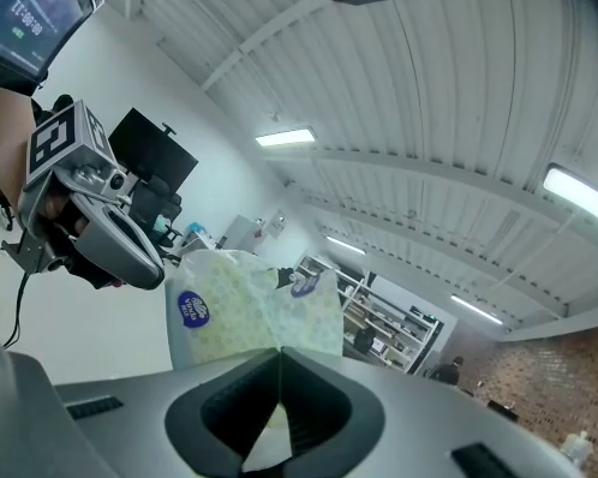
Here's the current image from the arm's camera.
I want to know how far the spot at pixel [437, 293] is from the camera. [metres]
3.257 metres
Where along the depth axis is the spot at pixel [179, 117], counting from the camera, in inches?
88.5 inches
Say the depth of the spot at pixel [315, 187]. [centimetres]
354.9 centimetres
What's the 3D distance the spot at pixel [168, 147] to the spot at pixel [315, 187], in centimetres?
260.5 centimetres
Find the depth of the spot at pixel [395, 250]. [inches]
141.3 inches
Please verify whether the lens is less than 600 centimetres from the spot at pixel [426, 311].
yes
